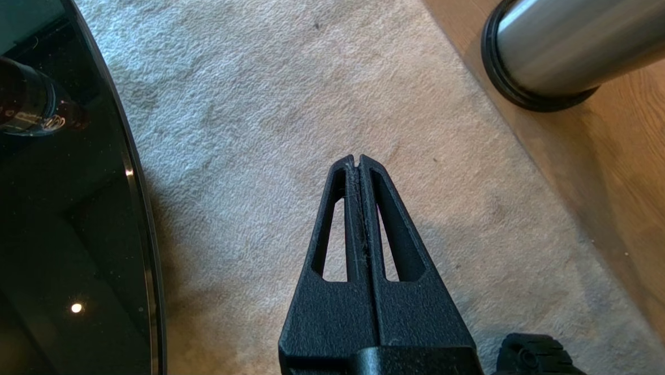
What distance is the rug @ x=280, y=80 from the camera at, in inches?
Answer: Somewhere near 25.4 inches.
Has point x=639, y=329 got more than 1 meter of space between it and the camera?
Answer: no
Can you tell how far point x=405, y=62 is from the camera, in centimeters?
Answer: 65.5 centimeters or so.
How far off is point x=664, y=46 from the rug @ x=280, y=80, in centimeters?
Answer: Roughly 51.6 centimeters in a straight line.
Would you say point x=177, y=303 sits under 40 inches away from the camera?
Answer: yes
